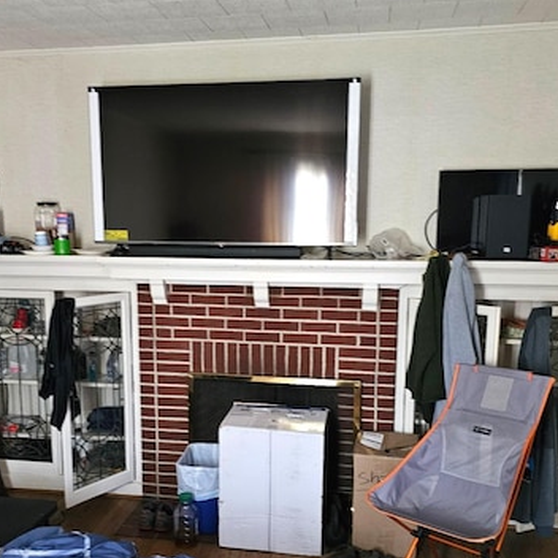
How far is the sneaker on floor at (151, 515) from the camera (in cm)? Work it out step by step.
Edge pixels: (151, 498), (145, 532)
Actual span: about 17.8 cm
Span in pixels = sqrt((151 - 145)^2 + (532 - 498)^2) = 35 px
Focal length: about 680 px
Distance = focal length * actual span / span in pixels = 680 * 17.8 / 35 = 345.8 cm
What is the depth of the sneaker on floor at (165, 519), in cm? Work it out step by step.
Edge pixels: (165, 502), (163, 533)
Actual span: about 15.8 cm
Span in pixels = sqrt((165 - 163)^2 + (533 - 502)^2) = 31 px
Distance = focal length * actual span / span in pixels = 680 * 15.8 / 31 = 346.6 cm
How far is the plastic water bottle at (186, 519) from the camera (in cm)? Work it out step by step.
Edge pixels: (186, 492), (186, 545)
Actual span: about 25.7 cm
Span in pixels = 545 - 492 = 53 px
Distance = focal length * actual span / span in pixels = 680 * 25.7 / 53 = 329.7 cm
